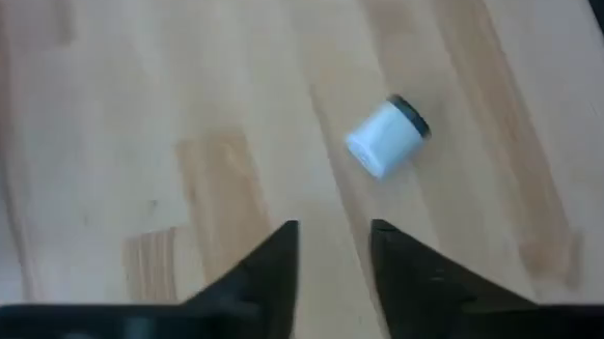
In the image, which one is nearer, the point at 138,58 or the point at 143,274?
the point at 143,274

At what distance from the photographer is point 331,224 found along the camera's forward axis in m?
0.192

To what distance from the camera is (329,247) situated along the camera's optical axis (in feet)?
0.624

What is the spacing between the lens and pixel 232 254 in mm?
189

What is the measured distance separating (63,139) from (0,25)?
8.7 cm

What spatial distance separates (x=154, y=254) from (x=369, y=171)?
0.431 feet

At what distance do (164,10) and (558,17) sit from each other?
25.1cm

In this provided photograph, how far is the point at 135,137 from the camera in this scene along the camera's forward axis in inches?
7.87

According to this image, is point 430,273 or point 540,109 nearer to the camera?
point 430,273

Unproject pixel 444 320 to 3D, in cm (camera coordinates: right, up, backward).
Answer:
(2.6, -2.8, -6.1)

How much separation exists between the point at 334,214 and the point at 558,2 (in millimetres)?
199

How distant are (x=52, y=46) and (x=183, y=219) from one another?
13.8 cm

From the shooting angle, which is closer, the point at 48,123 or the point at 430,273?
the point at 430,273

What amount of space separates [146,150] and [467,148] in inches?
7.49

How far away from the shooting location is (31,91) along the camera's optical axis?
0.205m

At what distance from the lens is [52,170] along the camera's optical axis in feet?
0.646

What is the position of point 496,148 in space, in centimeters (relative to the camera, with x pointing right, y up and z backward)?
(11.7, 1.2, -19.9)

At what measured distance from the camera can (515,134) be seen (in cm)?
20.0

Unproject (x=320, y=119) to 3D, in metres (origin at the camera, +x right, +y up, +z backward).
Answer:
(0.011, 0.030, -0.202)

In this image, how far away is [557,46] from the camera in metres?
0.209

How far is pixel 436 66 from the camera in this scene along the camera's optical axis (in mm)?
207
